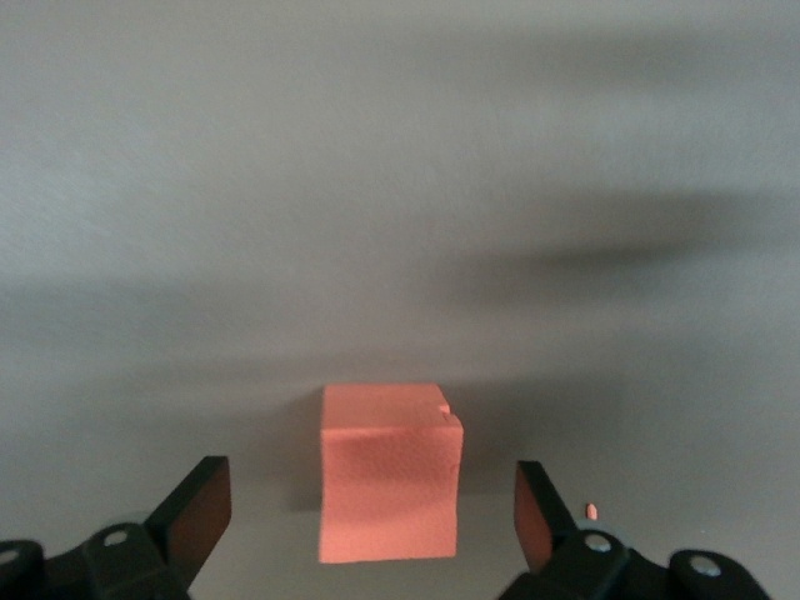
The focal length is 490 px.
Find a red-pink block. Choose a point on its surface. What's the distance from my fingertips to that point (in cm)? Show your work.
Where the fingertips would meet: pixel (373, 488), depth ≈ 16.4 cm
Red-pink block: pixel (393, 438), depth ≈ 19.4 cm
Forward = object depth − fingertip depth = 19.4 − 16.4 = 3.0 cm
Right of the fingertips ≈ 0.6 cm
Down from the fingertips ≈ -0.9 cm
Straight-line distance = √(forward² + right² + down²) = √(3.0² + 0.6² + (-0.9)²) = 3.2 cm
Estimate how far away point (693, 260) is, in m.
0.267
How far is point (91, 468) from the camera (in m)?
0.242
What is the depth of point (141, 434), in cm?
24.3
